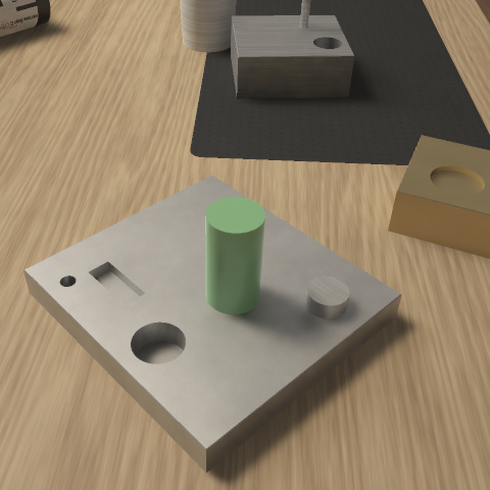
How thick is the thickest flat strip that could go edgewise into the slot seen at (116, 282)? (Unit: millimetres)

14 mm

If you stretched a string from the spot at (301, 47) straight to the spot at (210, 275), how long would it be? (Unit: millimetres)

302 mm

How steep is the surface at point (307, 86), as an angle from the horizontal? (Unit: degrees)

90 deg

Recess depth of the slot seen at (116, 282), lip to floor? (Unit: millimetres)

7 mm

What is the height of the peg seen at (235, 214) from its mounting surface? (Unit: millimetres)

56 mm

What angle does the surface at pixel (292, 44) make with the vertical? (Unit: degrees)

90 deg

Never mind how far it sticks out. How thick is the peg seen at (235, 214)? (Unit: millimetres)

30 mm

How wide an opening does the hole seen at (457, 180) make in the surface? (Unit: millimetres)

34 mm

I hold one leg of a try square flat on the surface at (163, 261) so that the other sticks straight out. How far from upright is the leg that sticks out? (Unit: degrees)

0 deg

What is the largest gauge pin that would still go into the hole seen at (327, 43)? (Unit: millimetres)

25 mm

